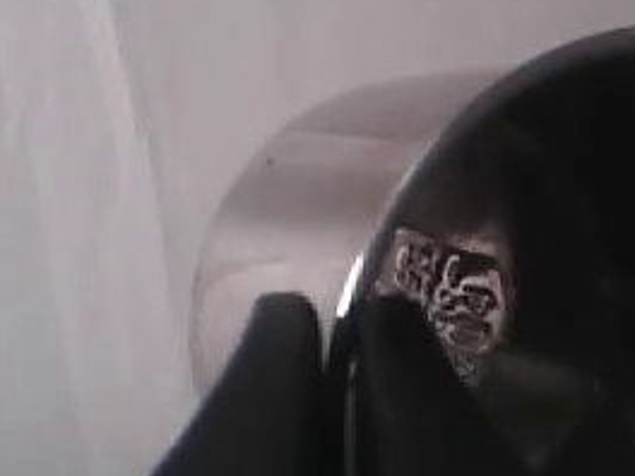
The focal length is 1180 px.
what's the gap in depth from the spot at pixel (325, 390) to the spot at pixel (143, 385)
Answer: ~552 mm
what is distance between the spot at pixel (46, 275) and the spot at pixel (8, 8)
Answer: ~145 mm
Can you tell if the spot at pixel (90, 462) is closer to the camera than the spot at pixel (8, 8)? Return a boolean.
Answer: False
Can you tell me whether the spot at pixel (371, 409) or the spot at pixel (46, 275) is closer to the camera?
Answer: The spot at pixel (371, 409)
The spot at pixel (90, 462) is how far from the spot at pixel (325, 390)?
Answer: ~602 mm
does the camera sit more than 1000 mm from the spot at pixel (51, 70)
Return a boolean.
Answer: False
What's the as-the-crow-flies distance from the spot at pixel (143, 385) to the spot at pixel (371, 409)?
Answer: ~573 mm
